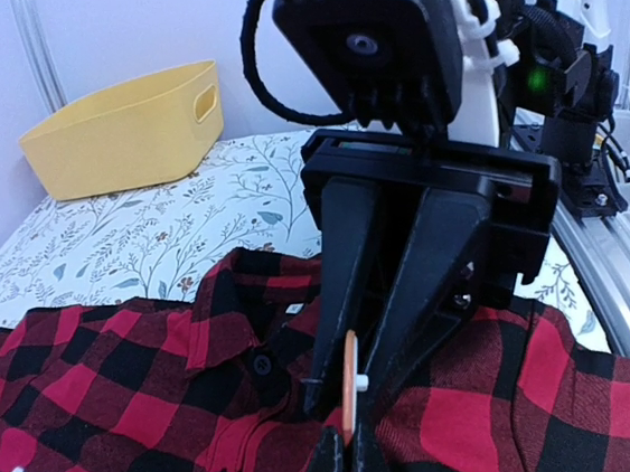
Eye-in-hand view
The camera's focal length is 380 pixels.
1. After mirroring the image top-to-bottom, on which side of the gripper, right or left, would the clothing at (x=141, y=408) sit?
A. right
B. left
B
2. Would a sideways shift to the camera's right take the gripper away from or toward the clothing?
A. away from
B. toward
A
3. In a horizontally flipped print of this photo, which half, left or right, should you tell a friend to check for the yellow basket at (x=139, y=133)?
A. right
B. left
A
